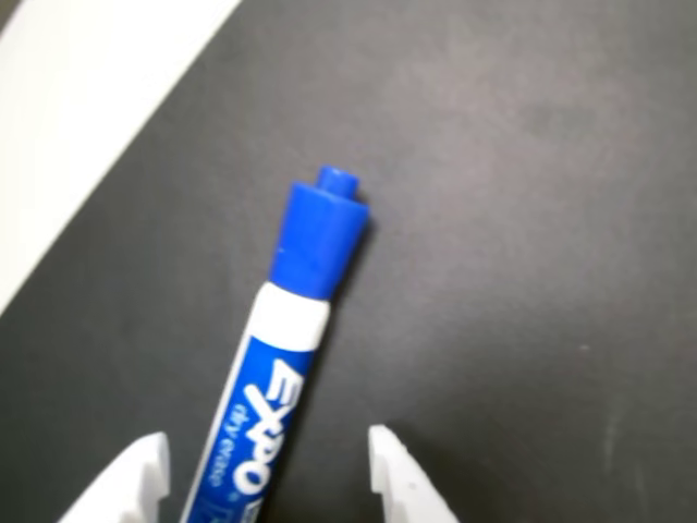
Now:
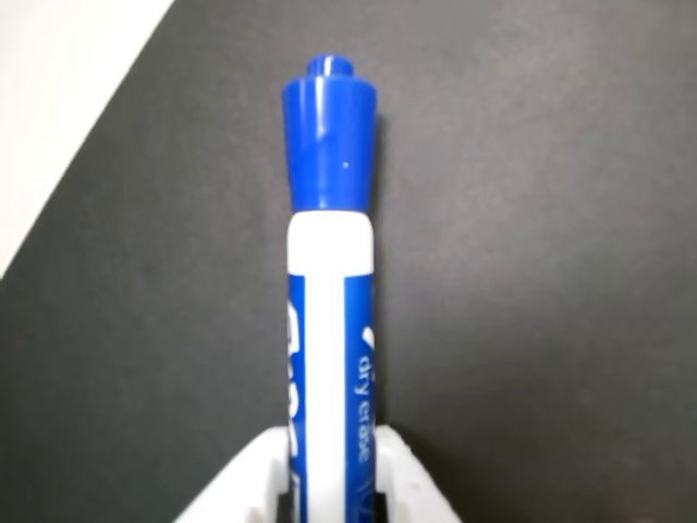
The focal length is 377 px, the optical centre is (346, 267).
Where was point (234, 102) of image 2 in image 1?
[213, 190]
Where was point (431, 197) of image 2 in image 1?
[369, 287]
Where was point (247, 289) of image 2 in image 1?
[214, 348]
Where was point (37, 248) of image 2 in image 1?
[32, 294]
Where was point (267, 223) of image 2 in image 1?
[234, 294]
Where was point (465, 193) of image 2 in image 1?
[396, 286]
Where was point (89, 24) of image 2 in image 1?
[93, 106]
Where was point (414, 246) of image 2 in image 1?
[354, 326]
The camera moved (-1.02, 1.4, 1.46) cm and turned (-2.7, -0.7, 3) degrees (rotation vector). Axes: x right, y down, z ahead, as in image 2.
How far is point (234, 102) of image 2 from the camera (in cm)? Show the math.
Match in image 1: (213, 190)
Lens distortion: small
Without the rotation = (213, 190) rotated by (2.7, 0.7, -3) degrees = (212, 179)
Parallax in y = 179 − 102 = 77 px
Pixels from centre = 179 − 267 = -88 px
Depth = (focal length × move down − pixels from centre × move ahead) / parallax = (377 × 1.4 − (-88) × 1.46) / 77 = (527.8 − (-128.48)) / 77 = 656.28 / 77 = 8.5 cm
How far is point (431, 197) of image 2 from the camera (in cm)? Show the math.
Match in image 1: (369, 287)
Lens distortion: small
Without the rotation = (369, 287) rotated by (2.7, 0.7, -3) degrees = (374, 268)
Parallax in y = 268 − 197 = 71 px
Pixels from centre = 268 − 267 = 1 px
Depth = (focal length × move down − pixels from centre × move ahead) / parallax = (377 × 1.4 − 1 × 1.46) / 71 = (527.8 − 1.46) / 71 = 526.34 / 71 = 7.4 cm
